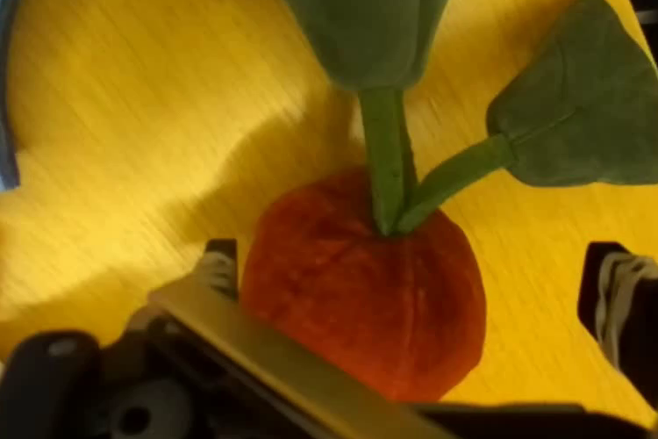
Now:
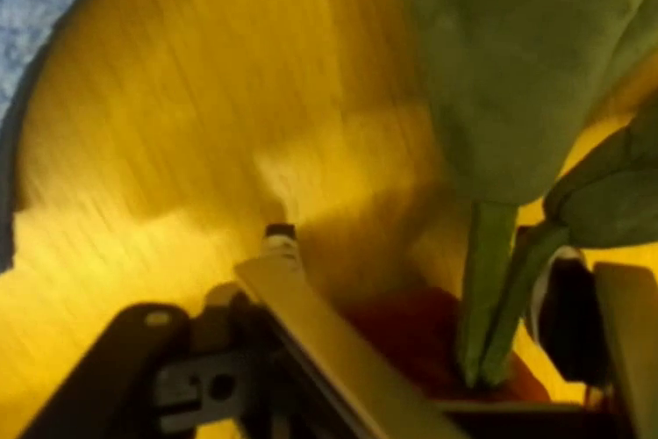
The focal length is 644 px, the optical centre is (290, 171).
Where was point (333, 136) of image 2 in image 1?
[243, 51]
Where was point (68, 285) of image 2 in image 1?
[71, 201]
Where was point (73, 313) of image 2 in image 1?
[80, 223]
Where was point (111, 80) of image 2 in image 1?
[63, 38]
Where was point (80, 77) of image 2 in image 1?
[40, 41]
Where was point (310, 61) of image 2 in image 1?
out of view
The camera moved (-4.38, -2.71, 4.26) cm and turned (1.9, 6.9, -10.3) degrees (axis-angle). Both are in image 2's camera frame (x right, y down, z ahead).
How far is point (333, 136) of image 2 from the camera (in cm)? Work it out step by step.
In image 1: (243, 51)
Lens distortion: small
With the camera's turn undone = (243, 51) rotated by (-1.9, -6.9, 10.3) degrees = (186, 58)
Disparity in x = 186 - 333 = -147 px
Pixels from centre = 186 - 290 = -104 px
Depth = (focal length · move right - pixels from centre · move ahead) / disparity = (644 · (-4.38) - (-104) · 4.26) / (-147) = (-2820.72 - (-443.04)) / (-147) = -2377.68 / (-147) = 16.2 cm
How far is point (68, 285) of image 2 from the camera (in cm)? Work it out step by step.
In image 1: (71, 201)
Lens distortion: small
With the camera's turn undone = (71, 201) rotated by (-1.9, -6.9, 10.3) degrees = (-24, 175)
Disparity in y = 175 - 285 = -110 px
Pixels from centre = 175 - 171 = 4 px
Depth = (focal length · move down - pixels from centre · move ahead) / disparity = (644 · (-2.71) - 4 · 4.26) / (-110) = (-1745.24 - 17.04) / (-110) = -1762.28 / (-110) = 16.0 cm
